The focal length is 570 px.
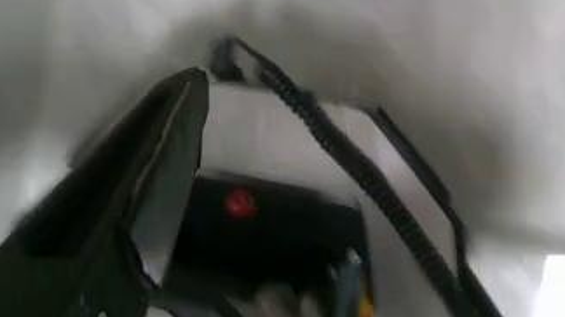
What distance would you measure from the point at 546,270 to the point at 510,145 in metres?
0.175

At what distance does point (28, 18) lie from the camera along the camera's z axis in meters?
0.916

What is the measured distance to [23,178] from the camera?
3.292ft

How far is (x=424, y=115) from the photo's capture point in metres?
0.773

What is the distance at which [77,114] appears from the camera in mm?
976

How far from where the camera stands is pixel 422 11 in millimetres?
762

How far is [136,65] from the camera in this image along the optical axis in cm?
92.8

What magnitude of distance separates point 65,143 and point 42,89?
3.70 inches

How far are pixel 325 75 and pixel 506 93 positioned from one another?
0.257 metres

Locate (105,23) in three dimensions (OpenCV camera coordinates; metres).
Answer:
(-0.272, -0.214, 0.941)

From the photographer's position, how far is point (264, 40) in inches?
33.45

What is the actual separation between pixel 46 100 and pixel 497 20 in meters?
0.712

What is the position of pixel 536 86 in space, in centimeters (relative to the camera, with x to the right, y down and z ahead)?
(33.6, -9.4, 71.4)

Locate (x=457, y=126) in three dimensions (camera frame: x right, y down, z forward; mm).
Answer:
(239, -43, 759)

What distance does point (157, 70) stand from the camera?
0.908 meters

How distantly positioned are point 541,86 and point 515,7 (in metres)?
0.112

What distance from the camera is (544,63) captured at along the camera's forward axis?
2.322 ft
